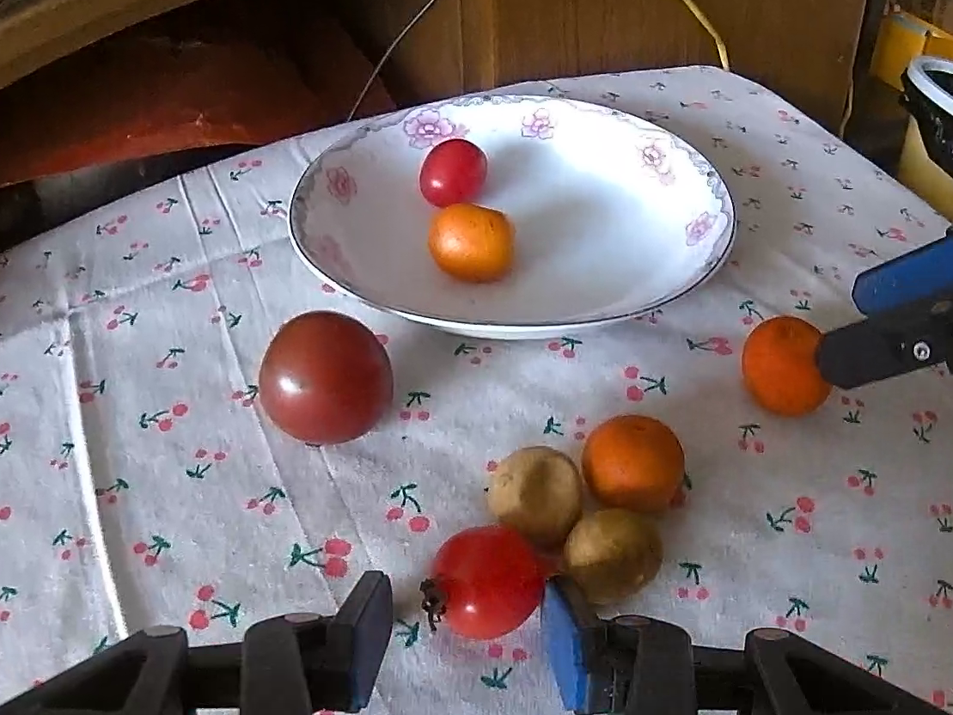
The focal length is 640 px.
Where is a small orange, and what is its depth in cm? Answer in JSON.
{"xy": [470, 243], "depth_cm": 23.1}
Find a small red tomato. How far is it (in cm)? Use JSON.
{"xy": [487, 583], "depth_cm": 14.7}
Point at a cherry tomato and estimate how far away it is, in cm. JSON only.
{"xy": [453, 172], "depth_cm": 26.7}
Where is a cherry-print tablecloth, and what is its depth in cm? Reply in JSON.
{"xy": [34, 445], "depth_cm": 20.7}
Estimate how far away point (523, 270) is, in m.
0.253
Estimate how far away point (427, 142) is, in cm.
30.2
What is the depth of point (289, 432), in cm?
19.5
